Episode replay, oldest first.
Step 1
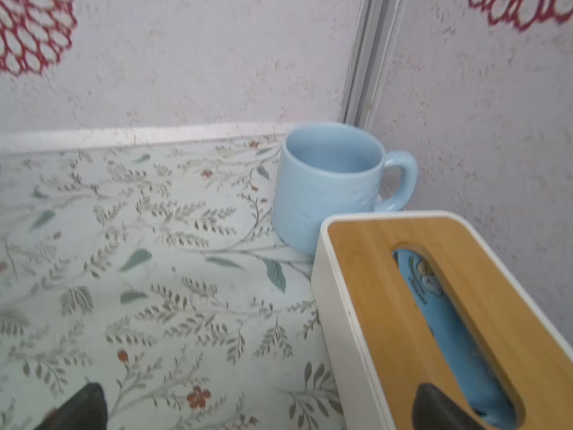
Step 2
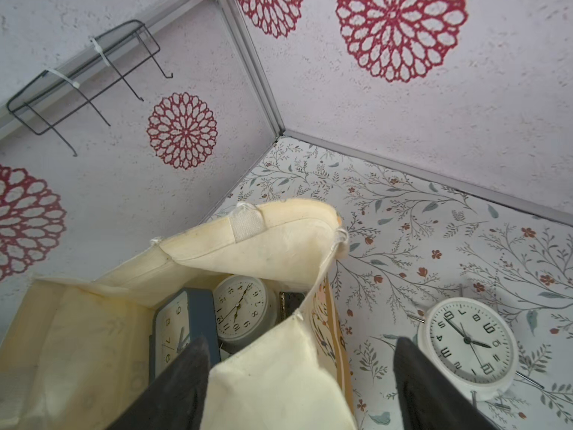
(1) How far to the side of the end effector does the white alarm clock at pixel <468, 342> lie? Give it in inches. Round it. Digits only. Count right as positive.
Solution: +8
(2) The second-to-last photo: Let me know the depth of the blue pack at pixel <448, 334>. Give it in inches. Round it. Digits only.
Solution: 8
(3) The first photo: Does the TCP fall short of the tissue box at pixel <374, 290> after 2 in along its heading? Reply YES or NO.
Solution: YES
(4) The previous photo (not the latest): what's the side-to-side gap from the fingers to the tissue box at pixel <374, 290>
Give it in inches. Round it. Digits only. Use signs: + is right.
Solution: +3
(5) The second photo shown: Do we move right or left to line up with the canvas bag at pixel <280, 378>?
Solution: left
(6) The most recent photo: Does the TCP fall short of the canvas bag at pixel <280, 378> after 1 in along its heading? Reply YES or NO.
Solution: YES
